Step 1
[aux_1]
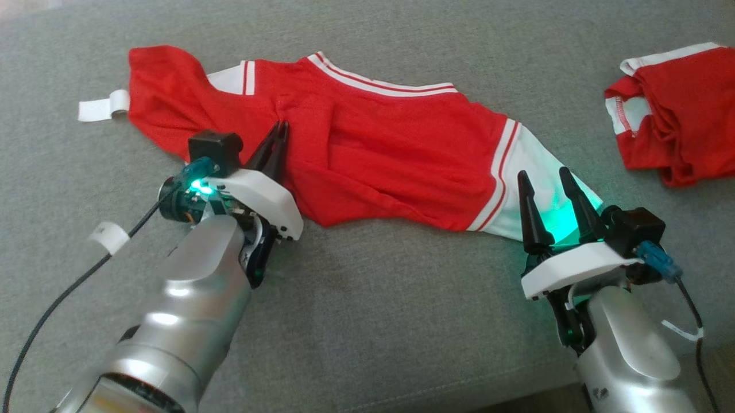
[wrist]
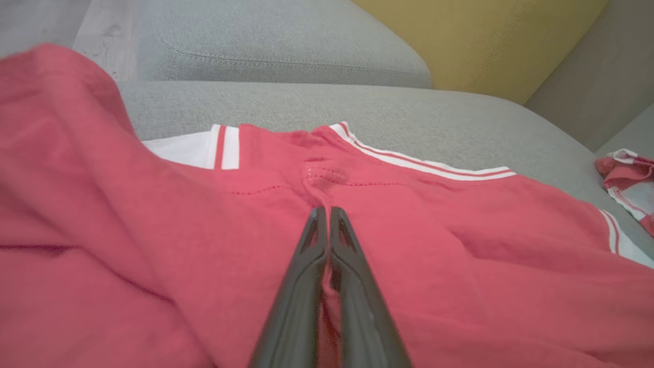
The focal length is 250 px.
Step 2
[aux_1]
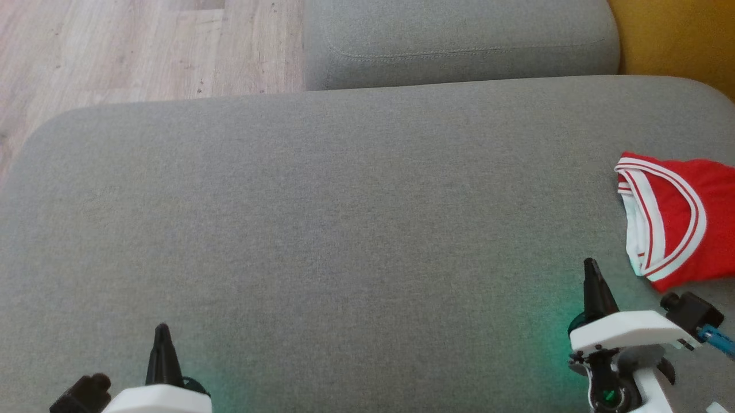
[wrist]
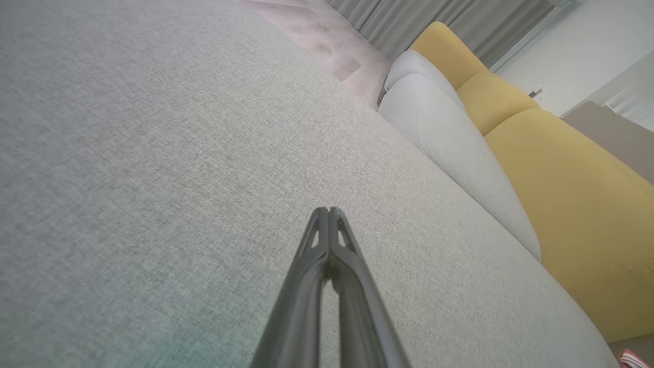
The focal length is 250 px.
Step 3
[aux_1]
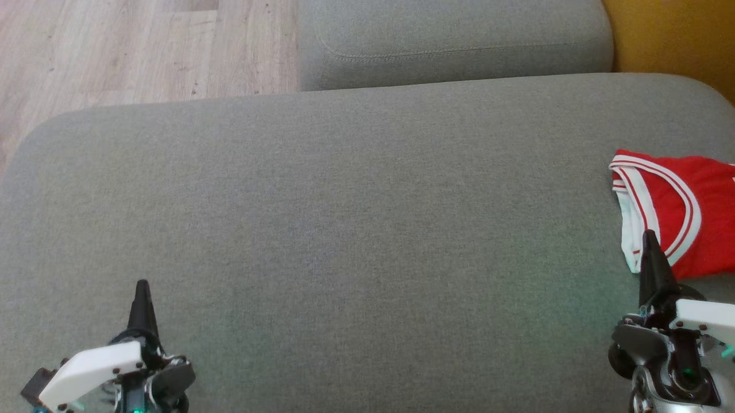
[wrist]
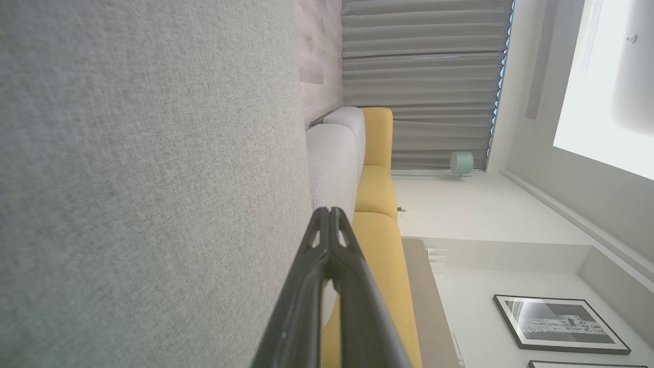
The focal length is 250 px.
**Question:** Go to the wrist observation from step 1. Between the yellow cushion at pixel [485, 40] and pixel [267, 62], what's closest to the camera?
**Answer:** pixel [267, 62]

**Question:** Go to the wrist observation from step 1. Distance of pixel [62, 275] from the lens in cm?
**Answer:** 8.6 cm

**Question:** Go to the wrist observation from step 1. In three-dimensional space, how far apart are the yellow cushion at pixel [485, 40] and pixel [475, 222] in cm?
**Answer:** 53.4 cm

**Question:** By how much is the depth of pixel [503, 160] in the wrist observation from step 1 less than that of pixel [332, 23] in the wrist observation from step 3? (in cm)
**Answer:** 227.9 cm

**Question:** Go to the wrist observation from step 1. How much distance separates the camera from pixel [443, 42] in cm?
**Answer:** 55.2 cm

